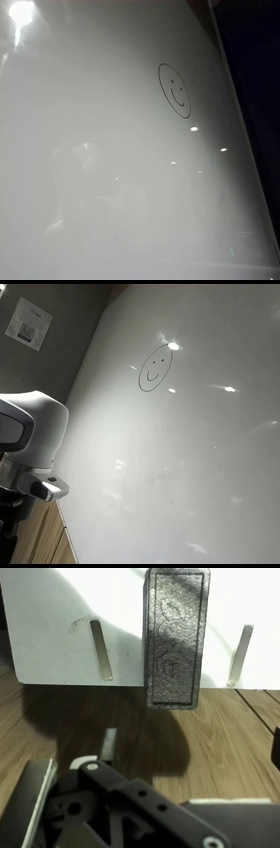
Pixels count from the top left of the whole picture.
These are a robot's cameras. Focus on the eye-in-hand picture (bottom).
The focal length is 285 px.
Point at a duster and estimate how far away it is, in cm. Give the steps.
Pixel: (175, 641)
Opposite edges: (143, 636), (203, 639)
Size in pixels = √((203 − 143)² + (639 − 636)²) = 60 px
True size ≈ 5.1 cm
Distance = focal length × true size ÷ size in pixels = 285 × 5.1 ÷ 60 = 24.2 cm
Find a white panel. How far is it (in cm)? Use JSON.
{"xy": [53, 653], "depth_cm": 29.5}
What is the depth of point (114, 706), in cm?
79.0
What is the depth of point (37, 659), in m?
0.298
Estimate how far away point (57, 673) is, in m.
0.302
